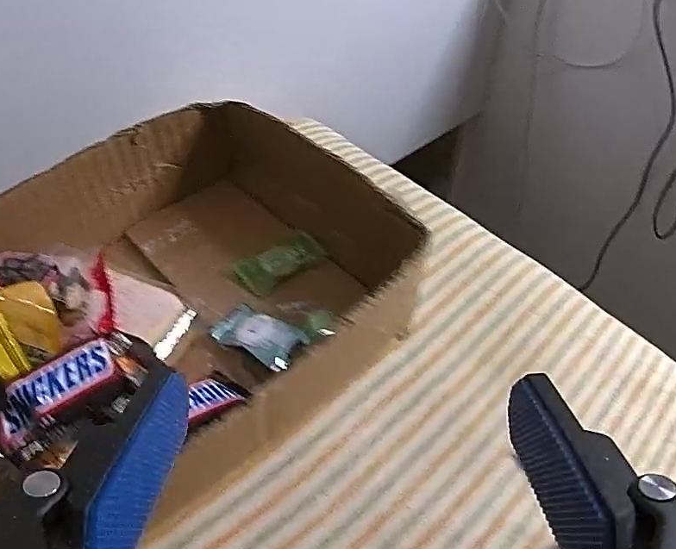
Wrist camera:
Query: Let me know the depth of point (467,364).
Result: 0.255 meters
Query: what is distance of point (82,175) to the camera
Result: 0.263 meters
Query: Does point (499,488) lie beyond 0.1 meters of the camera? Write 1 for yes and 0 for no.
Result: 1
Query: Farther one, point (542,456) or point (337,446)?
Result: point (337,446)
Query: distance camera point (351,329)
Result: 0.200 meters
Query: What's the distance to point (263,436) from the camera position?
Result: 0.208 meters
